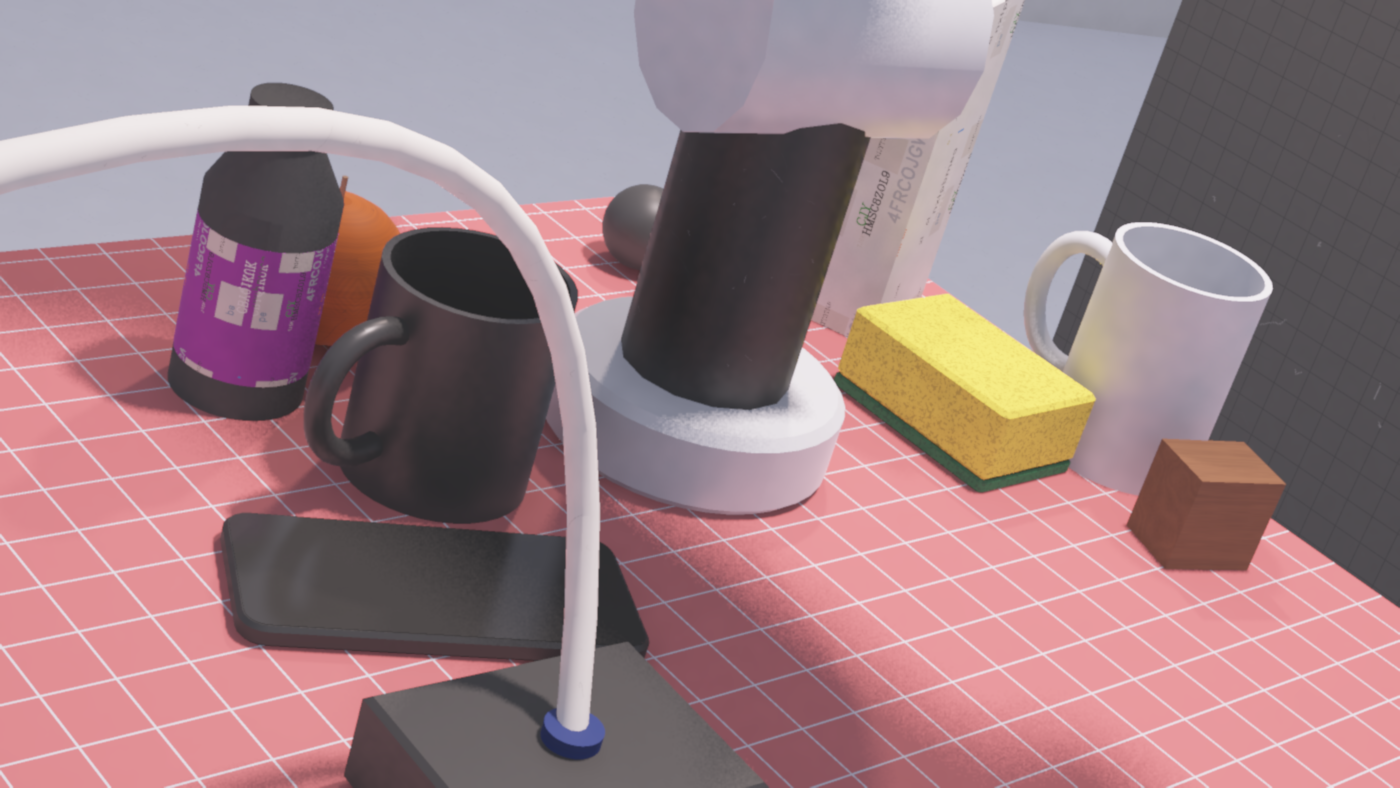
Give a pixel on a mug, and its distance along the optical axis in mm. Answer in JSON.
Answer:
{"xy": [440, 381], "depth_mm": 810}

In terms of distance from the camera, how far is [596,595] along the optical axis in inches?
27.26

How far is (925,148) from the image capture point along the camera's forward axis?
102.1 cm

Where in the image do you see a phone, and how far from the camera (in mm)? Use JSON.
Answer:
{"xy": [411, 588], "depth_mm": 781}

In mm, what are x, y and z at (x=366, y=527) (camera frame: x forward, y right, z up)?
(806, -117, -47)

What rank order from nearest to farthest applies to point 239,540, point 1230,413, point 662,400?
point 239,540 < point 662,400 < point 1230,413

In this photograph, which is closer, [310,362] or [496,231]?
[496,231]

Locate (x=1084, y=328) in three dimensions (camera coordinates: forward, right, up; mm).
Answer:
(1005, 168, 29)

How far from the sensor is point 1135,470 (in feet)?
3.281

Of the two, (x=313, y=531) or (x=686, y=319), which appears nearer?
(x=313, y=531)

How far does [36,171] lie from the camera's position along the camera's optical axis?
1.440ft

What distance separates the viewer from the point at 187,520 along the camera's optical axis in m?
0.795

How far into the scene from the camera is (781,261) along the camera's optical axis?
0.869 m

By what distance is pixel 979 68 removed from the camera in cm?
85.1

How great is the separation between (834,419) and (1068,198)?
312.5 cm

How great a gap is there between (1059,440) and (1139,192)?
1.569 ft

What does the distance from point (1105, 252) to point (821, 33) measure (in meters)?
0.258

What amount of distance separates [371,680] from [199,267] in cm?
18.6

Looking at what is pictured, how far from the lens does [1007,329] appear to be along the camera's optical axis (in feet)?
11.184
